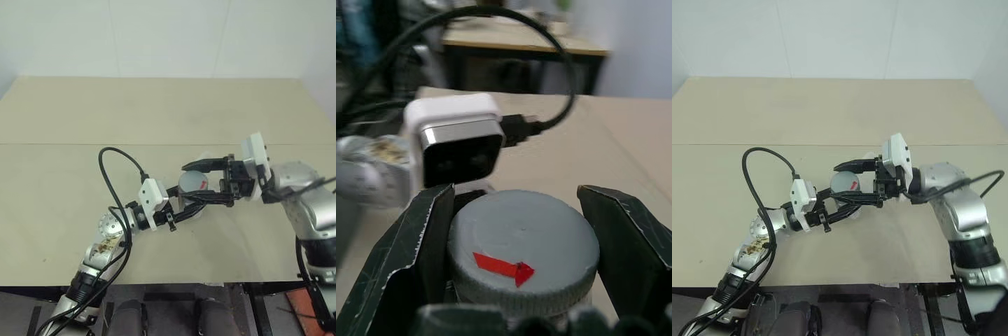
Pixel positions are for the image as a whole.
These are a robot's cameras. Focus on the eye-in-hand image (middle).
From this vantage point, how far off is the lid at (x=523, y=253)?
About 3.0 inches.

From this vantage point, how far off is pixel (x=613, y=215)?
About 3.1 inches.

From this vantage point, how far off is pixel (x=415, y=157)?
About 5.2 inches.

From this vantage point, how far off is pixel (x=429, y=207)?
About 3.0 inches.

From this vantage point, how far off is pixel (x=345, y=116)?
About 7.0 inches.

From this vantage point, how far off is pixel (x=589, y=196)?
About 3.8 inches.

